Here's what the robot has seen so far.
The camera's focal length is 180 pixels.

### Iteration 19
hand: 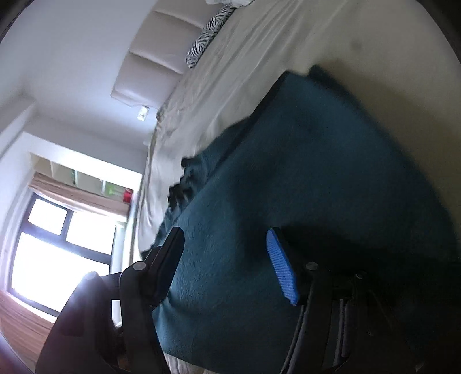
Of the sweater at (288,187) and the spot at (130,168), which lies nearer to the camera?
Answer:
The sweater at (288,187).
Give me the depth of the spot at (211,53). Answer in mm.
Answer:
~733mm.

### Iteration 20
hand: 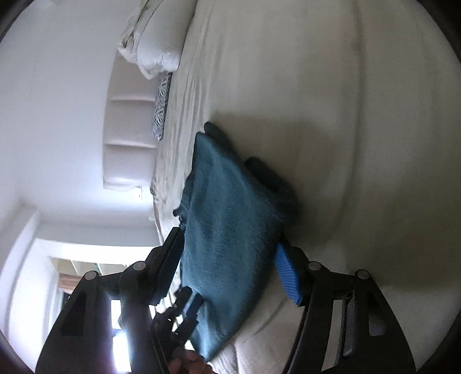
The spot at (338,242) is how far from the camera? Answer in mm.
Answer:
~75mm.
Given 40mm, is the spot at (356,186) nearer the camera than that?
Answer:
Nope.
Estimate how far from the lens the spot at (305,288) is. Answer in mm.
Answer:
~61mm.
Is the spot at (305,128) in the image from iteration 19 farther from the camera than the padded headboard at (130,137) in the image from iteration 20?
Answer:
Nope.

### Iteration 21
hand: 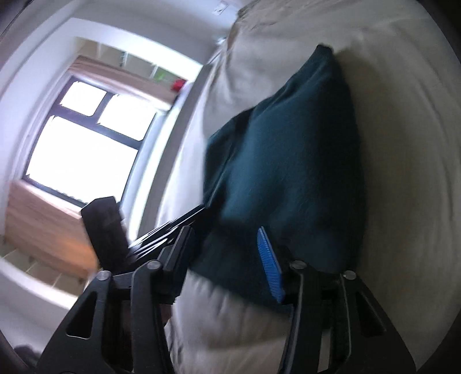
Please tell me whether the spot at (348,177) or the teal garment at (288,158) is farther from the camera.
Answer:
The teal garment at (288,158).
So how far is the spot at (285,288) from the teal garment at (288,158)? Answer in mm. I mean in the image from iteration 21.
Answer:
~149mm.
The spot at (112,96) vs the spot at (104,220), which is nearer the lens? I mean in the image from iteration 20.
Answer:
The spot at (112,96).
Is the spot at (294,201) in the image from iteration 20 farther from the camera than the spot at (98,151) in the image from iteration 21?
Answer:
Nope.
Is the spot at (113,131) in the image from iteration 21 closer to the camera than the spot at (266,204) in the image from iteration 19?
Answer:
Nope.
